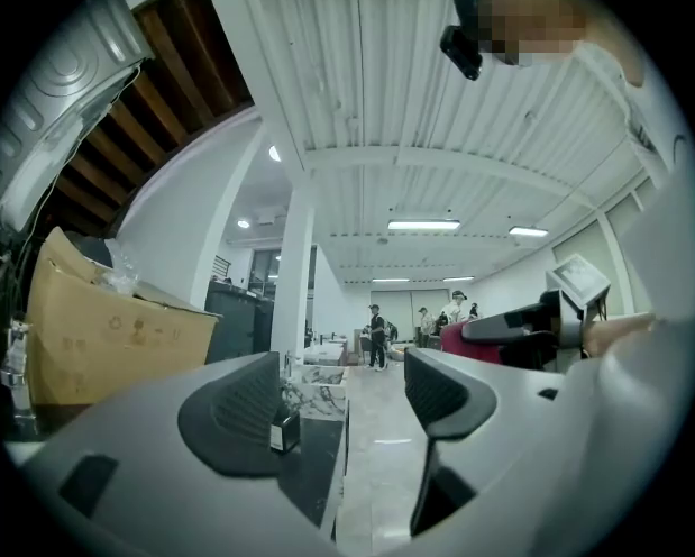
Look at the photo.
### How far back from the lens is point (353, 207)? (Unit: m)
The picture puts point (353, 207) at a depth of 2.59 metres.

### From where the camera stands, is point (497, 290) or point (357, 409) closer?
Between point (497, 290) and point (357, 409), the one that comes first in depth is point (357, 409).

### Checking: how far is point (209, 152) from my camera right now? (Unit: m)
Seen from the camera, point (209, 152) lies at a depth of 0.95 metres.

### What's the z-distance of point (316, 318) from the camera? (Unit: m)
Relative to the camera, point (316, 318) sits at a depth of 5.01 metres.

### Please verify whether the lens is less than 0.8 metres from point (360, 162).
no

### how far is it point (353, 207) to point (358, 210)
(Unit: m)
distance from point (353, 207) to point (358, 210) is roughly 0.12 metres

